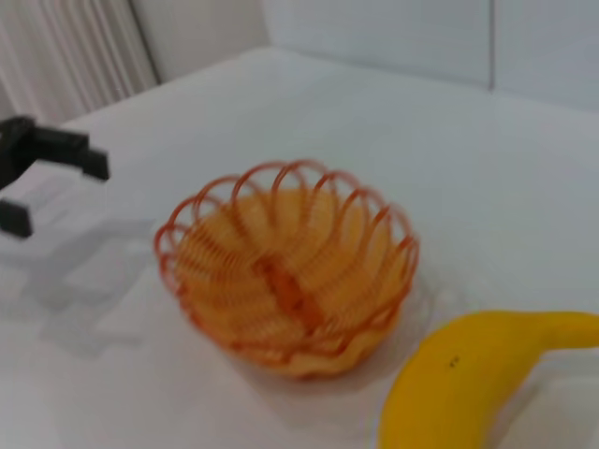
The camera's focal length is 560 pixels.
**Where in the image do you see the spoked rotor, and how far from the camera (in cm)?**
I can't see the spoked rotor here.

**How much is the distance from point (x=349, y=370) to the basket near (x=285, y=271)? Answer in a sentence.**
distance from point (x=349, y=370) to the basket near (x=285, y=271) is roughly 9.1 cm

